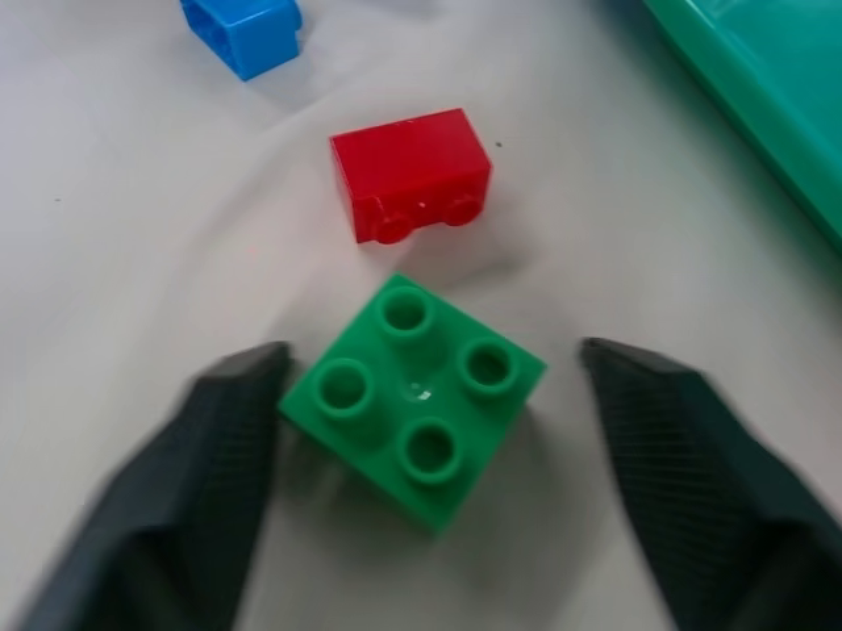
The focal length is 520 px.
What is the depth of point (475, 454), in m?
0.082
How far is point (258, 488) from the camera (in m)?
0.082
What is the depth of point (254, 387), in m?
0.082
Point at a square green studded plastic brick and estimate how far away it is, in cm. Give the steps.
Pixel: (415, 416)
Edges: (337, 338), (495, 451)
Size in the image = sqrt((495 - 337)^2 + (451 - 338)^2) = 194 px
Physical size ≈ 3.2 cm
Depth = focal length * physical size / size in the image = 520 * 3.2 / 194 = 8.6 cm
